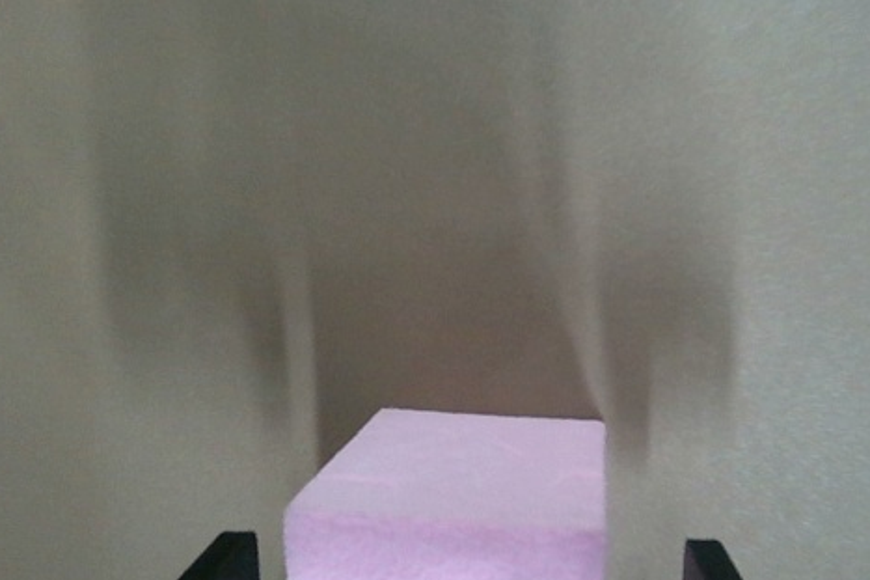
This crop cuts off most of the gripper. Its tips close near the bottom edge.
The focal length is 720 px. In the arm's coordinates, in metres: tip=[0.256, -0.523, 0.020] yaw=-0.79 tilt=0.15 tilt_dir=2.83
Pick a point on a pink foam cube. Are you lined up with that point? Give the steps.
Pink foam cube: pixel (446, 575)
Going straight down, the gripper lands at: (472, 575)
Error right in the picture ~ 0.003 m
Error up in the picture ~ 0.022 m
Picture right, in the arm's axes = (cos(yaw), sin(yaw)) = (cos(-0.79), sin(-0.79)) = (0.704, -0.710)
Picture up, in the arm's axes = (-sin(yaw), cos(yaw)) = (0.710, 0.704)
Move = error right * picture right + error up * picture up = 0.003 * (0.704, -0.710) + 0.022 * (0.710, 0.704) = (0.018, 0.013) m
Target = tip + move = (0.256, -0.523) + (0.018, 0.013) = (0.274, -0.510) m
Length of the move = sqrt(0.018**2 + 0.013**2) = 0.022 m
Lined up (within 0.02 m)? 0.022 >= 0.02, so no
